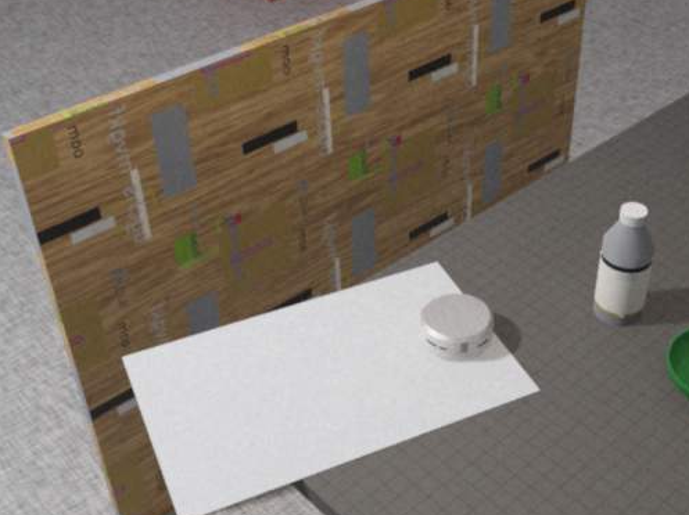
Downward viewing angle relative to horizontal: 38 deg
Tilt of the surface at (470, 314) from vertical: 90 deg
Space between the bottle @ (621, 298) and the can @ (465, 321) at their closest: 132mm
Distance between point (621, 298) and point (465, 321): 187mm
